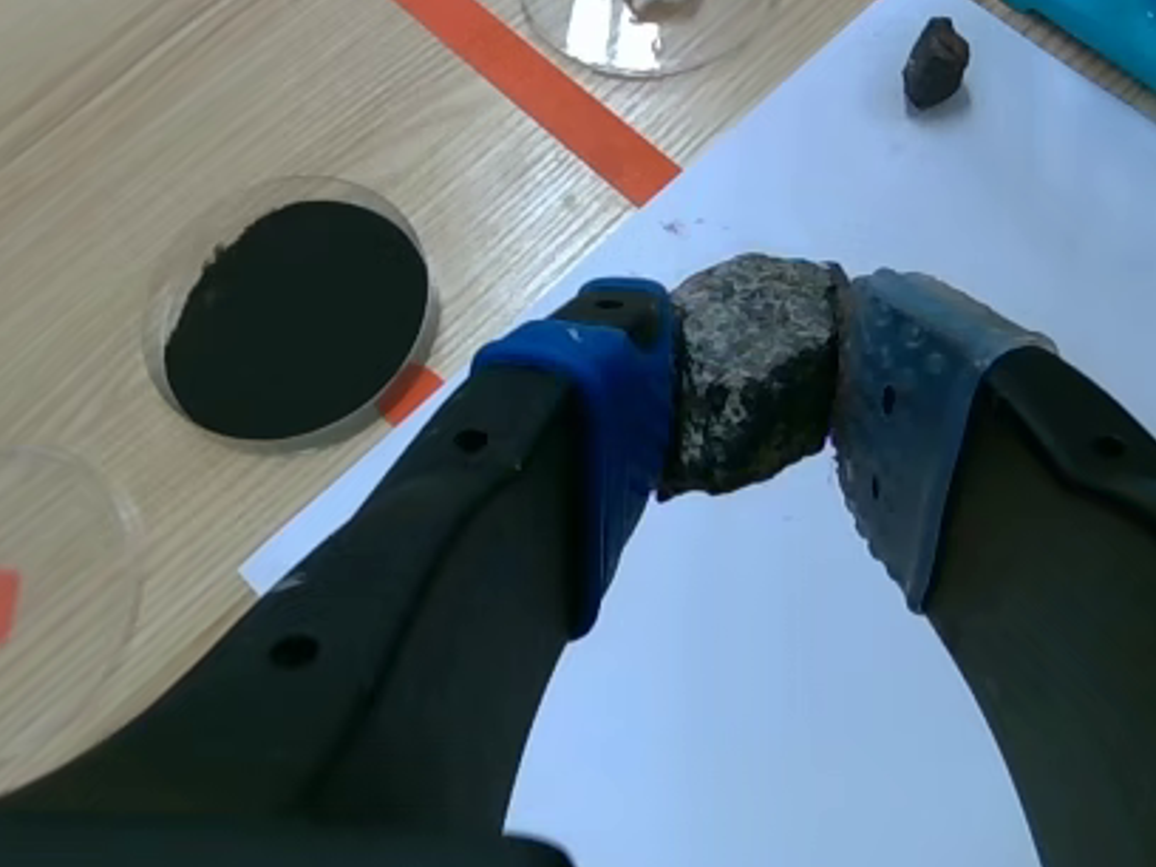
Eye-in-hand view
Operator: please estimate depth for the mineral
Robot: 137 mm
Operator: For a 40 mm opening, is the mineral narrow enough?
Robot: yep
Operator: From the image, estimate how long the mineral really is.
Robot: 30 mm
